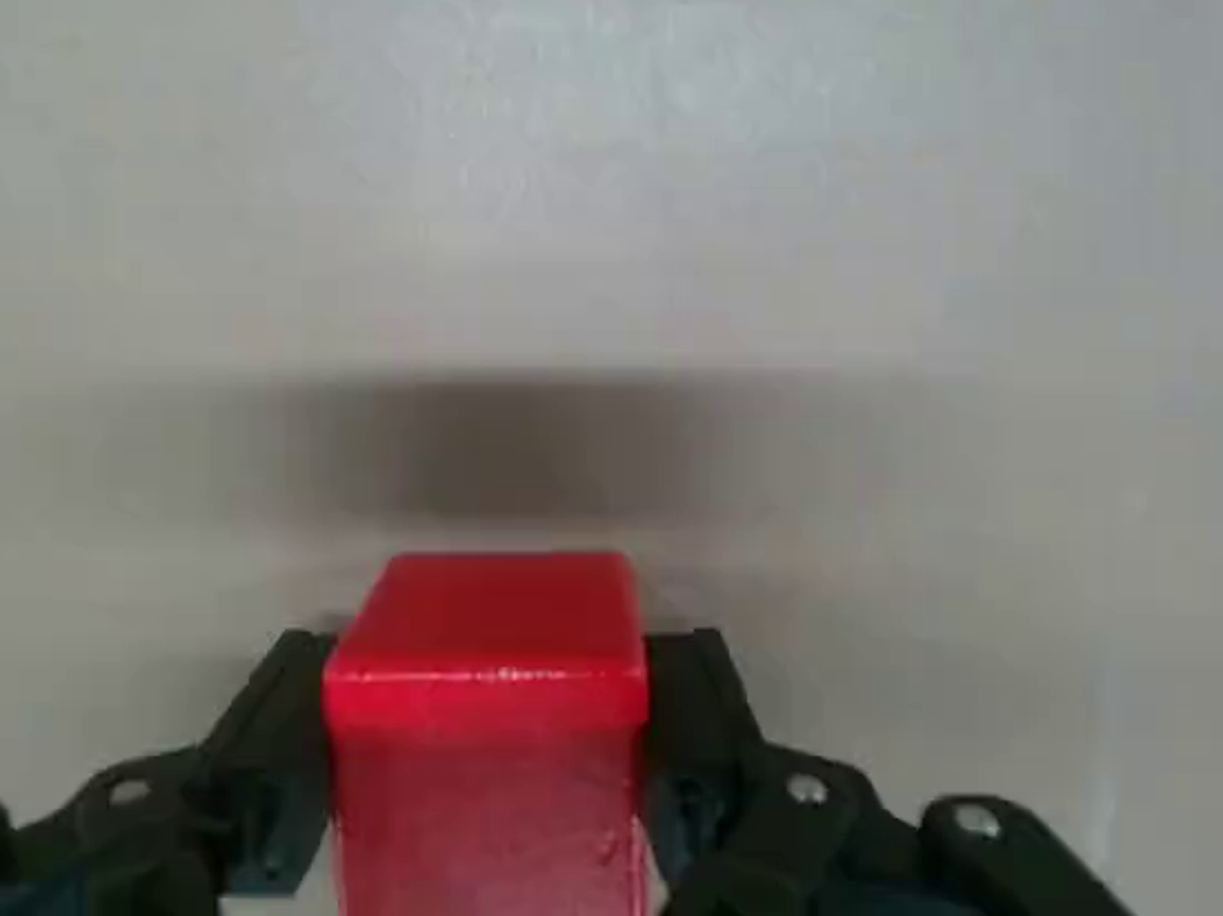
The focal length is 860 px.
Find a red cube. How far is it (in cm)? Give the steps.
Position in the image: (485, 681)
Edge pixels: (332, 734), (637, 734)
Size in pixels = 637 − 332 = 305 px
True size ≈ 4.1 cm
Distance = focal length × true size ÷ size in pixels = 860 × 4.1 ÷ 305 = 11.6 cm
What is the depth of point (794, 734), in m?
0.175
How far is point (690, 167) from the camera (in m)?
0.160
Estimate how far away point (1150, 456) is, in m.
0.166
